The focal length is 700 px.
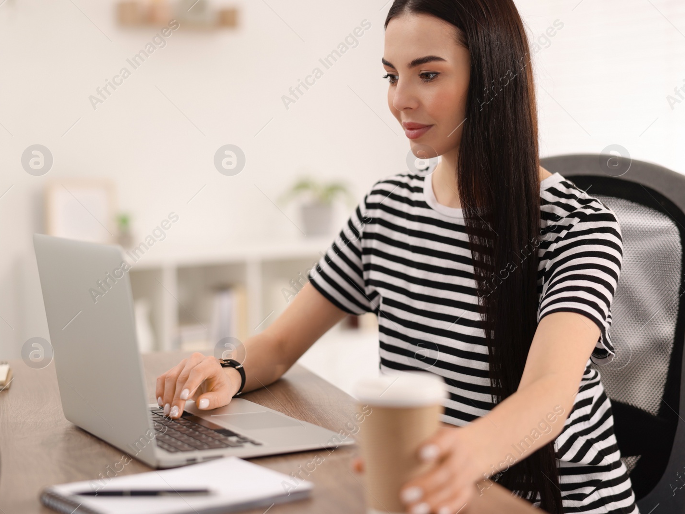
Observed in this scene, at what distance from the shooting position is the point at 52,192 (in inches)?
107

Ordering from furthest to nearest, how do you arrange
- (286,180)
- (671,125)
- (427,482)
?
1. (286,180)
2. (671,125)
3. (427,482)

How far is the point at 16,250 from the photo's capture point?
2762 mm

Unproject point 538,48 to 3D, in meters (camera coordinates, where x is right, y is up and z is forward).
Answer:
(0.74, 0.79, 2.66)

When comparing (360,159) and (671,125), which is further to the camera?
(360,159)

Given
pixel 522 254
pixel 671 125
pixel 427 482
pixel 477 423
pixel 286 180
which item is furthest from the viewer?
pixel 286 180

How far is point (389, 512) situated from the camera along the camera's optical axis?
0.57 meters

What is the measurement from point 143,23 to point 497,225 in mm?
2268

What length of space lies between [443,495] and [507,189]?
657mm

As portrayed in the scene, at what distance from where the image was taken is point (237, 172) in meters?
3.22

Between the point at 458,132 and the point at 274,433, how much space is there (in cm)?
59

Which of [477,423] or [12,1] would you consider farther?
[12,1]

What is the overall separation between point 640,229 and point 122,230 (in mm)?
2181

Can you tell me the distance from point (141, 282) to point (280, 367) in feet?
5.93

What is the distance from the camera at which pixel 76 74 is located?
2.79 metres

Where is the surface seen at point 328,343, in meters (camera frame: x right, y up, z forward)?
(-0.07, -0.40, 3.26)

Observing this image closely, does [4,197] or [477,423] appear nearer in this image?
[477,423]

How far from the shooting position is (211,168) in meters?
3.13

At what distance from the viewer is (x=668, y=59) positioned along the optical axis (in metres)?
2.29

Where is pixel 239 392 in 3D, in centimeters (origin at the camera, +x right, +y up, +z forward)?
(-16, -22, 112)

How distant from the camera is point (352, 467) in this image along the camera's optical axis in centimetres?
72

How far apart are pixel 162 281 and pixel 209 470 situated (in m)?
2.19

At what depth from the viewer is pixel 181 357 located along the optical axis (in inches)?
54.7
